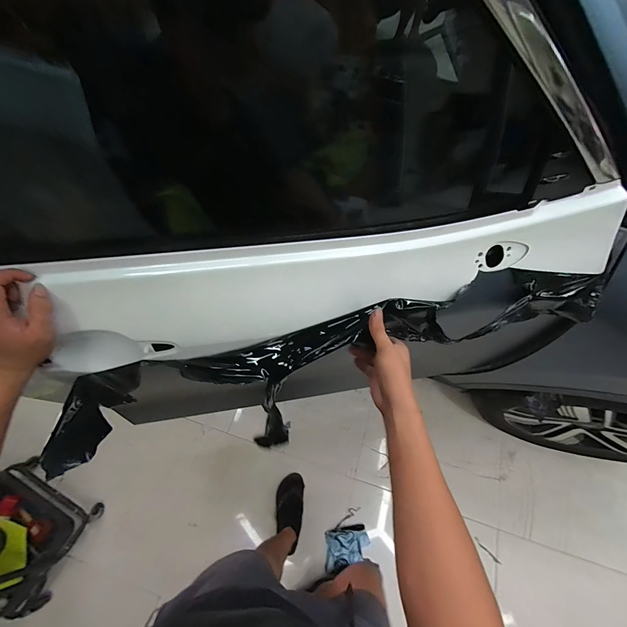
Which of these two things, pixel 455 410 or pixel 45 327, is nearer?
pixel 45 327

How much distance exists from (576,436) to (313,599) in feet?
4.021

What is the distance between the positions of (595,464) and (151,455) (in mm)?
1948

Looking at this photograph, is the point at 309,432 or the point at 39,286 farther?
the point at 309,432

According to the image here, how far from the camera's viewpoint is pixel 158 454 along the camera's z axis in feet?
4.611

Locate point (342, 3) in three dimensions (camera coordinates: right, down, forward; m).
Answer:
(0.138, -1.475, 1.463)

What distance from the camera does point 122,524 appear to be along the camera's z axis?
130.3 cm

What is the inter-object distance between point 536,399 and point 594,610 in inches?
45.23

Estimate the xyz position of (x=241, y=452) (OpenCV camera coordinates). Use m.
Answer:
(-0.335, 0.645, 1.430)

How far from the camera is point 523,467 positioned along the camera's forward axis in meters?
1.337

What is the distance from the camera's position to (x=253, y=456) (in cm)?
141.9

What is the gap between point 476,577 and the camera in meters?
0.288

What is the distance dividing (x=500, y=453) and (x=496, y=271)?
3.955ft

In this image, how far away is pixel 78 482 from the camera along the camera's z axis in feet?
4.317

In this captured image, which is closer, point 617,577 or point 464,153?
point 617,577

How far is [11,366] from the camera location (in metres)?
0.377

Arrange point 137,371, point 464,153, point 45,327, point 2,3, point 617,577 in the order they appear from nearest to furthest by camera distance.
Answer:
1. point 45,327
2. point 137,371
3. point 2,3
4. point 617,577
5. point 464,153

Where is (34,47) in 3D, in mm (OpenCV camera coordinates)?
(-546, -520, 601)

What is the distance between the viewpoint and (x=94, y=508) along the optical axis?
4.131ft

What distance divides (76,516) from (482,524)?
5.373ft

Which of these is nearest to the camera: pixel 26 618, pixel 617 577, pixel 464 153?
pixel 26 618

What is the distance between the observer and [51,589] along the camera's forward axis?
1.158 metres

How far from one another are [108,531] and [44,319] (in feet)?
4.521
